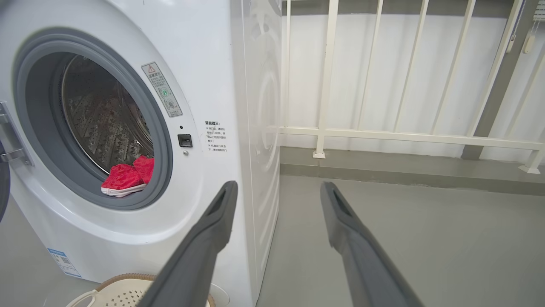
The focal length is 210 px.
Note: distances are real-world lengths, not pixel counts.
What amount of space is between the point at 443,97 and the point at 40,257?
1.776 meters

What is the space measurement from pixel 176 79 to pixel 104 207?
0.354 m

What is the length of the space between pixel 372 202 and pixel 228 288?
2.279 ft

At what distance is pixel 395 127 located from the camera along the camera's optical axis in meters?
1.074

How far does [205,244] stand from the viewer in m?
0.066

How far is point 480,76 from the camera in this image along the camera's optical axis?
0.976 metres

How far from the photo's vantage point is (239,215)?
356 millimetres

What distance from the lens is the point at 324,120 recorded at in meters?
1.073

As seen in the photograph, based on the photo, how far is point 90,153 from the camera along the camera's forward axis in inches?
19.93

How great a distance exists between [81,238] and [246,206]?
1.409 feet

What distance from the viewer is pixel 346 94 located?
1.073 m

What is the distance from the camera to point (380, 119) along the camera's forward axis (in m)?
1.101

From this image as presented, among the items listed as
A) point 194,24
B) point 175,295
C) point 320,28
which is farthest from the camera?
point 320,28

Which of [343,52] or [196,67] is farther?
[343,52]

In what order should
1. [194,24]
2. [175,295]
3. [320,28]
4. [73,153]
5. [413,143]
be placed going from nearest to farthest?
[175,295]
[194,24]
[73,153]
[320,28]
[413,143]

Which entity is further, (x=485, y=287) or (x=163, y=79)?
(x=485, y=287)

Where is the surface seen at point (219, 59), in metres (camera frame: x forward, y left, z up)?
(0.263, 0.065, 0.117)

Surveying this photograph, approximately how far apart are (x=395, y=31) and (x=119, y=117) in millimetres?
1186

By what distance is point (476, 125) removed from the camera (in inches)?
41.15

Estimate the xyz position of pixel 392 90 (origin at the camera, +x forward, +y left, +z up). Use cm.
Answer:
(103.8, -61.6, 31.4)

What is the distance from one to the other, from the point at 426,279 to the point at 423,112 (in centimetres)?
82.9

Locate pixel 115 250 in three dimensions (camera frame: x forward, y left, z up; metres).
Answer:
(0.464, 0.353, -0.225)

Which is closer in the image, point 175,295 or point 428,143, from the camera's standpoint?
point 175,295
